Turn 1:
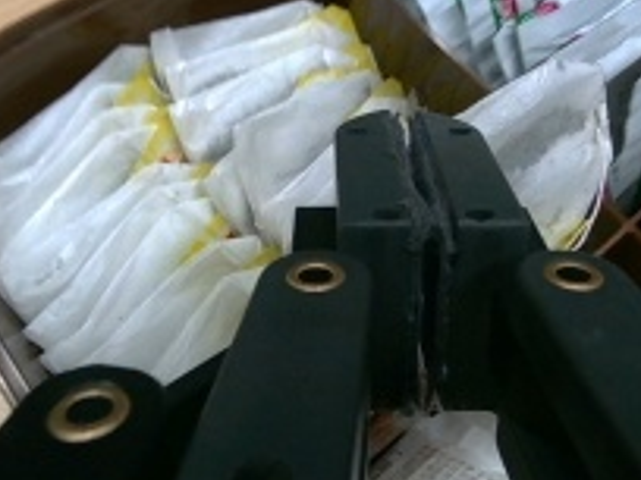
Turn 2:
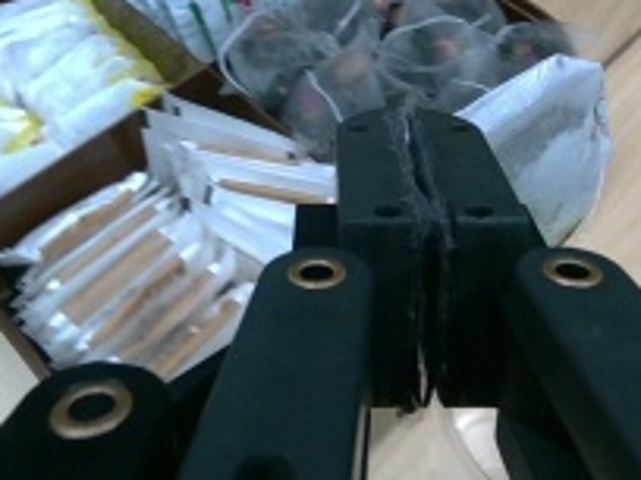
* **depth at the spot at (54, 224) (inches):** 11.0
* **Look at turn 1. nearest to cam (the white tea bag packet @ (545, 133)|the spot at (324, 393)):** spot at (324, 393)
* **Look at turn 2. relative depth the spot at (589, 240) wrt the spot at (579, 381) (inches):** 9.8
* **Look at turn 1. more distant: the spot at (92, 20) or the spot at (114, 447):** spot at (92, 20)
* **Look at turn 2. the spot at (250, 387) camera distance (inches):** 2.5
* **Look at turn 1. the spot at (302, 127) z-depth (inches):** 7.1
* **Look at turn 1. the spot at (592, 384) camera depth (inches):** 2.4
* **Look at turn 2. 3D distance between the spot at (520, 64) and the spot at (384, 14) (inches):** 2.7
